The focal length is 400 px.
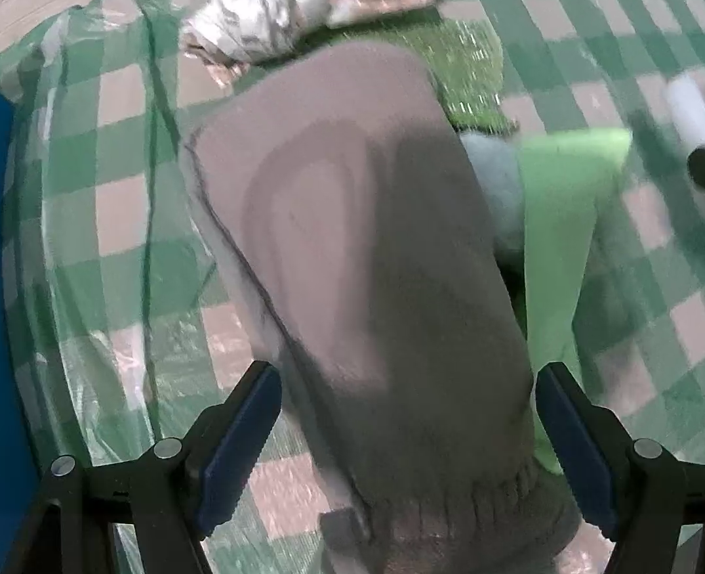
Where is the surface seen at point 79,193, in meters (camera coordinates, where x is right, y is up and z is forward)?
(-0.135, 0.042, 0.159)

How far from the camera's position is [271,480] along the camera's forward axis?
0.155 m

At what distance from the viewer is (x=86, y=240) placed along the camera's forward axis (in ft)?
0.517

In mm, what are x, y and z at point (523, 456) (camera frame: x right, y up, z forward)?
(54, -57, 115)

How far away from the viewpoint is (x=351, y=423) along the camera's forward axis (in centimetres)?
12.5

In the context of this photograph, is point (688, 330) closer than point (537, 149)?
No

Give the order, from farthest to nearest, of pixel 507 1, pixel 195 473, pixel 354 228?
pixel 507 1, pixel 354 228, pixel 195 473

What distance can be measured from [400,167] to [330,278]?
1.67 inches

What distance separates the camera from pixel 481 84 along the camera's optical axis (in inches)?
6.82

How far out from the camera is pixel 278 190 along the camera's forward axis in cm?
13.8

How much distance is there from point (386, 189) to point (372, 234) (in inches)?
0.60

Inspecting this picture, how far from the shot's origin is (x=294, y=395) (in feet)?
0.448

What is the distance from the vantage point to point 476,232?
0.123 m

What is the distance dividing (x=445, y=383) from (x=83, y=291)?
157 millimetres

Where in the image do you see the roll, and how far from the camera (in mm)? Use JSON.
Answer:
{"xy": [694, 111], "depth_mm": 107}

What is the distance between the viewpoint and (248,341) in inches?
6.46

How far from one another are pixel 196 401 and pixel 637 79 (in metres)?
0.303

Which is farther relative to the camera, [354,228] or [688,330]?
[688,330]
